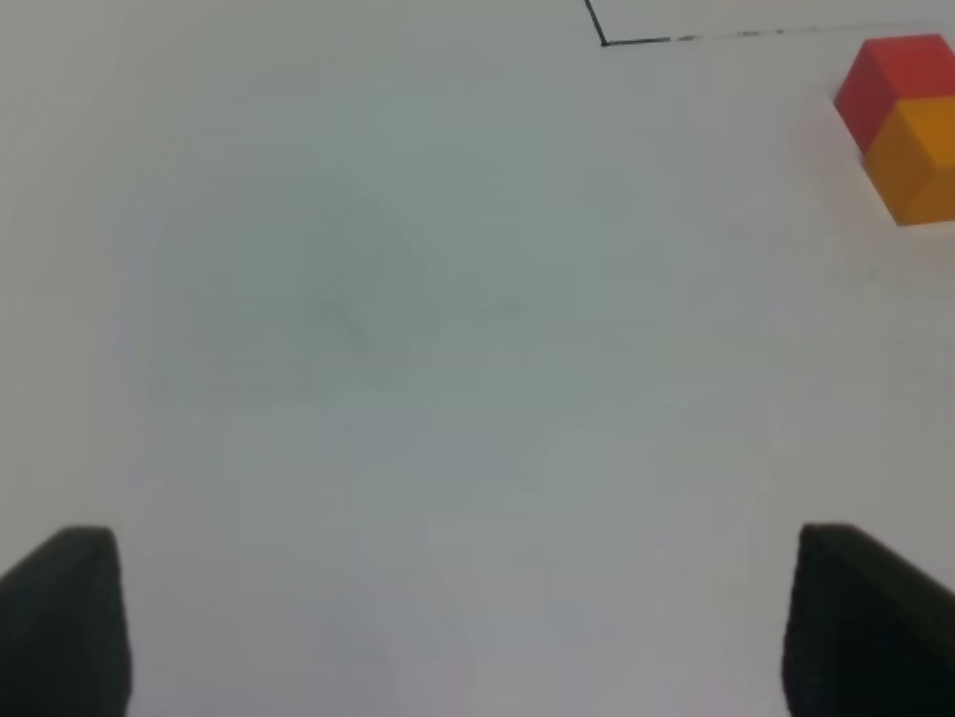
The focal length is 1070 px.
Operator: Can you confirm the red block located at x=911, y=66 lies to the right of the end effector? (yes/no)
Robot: yes
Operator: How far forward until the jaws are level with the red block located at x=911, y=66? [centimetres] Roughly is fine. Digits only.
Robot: 38
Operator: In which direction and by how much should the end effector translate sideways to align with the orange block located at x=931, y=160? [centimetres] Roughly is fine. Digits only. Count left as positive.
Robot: -20
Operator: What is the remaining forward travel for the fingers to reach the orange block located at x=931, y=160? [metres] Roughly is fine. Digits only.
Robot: 0.34
